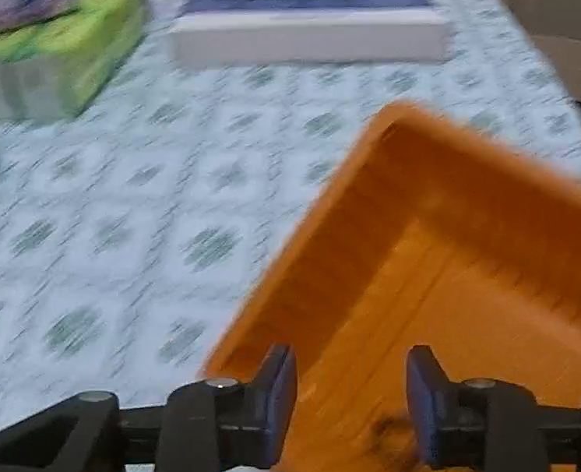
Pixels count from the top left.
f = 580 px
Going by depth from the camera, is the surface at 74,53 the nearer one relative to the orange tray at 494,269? nope
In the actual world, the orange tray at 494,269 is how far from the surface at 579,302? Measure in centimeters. 5.7
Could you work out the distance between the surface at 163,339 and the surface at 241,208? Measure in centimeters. 14.9
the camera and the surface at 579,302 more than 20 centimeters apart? yep
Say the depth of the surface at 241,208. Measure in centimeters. 50.0
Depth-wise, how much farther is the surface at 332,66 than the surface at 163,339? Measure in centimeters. 29.8
